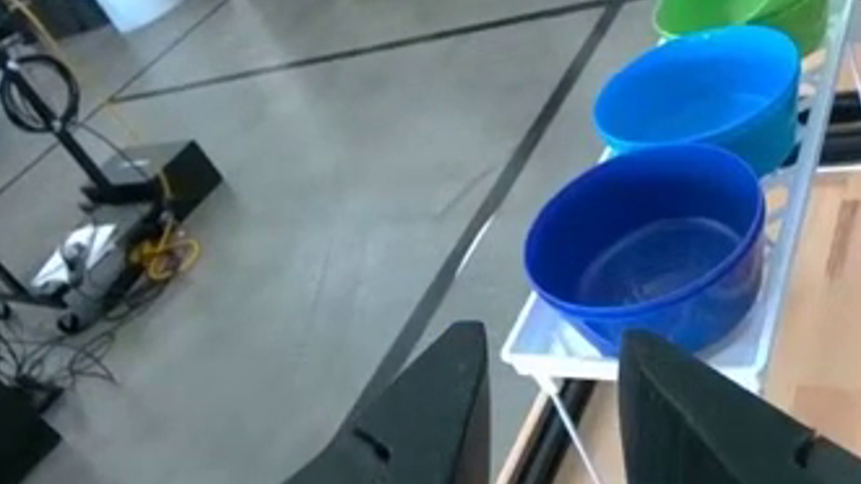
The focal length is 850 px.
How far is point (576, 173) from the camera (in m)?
2.451
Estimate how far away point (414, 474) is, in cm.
6.8
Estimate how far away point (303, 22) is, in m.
4.785
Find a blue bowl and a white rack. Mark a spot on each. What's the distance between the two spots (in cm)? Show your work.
Blue bowl: at (641, 256), depth ≈ 44.9 cm
White rack: at (547, 352), depth ≈ 42.4 cm
Gap across the image ≈ 7.0 cm
Depth gap = 44.9 − 42.4 = 2.5 cm
Straight-line distance = √(gap across the image² + depth gap²) = √(7.0² + 2.5²) = 7.4 cm
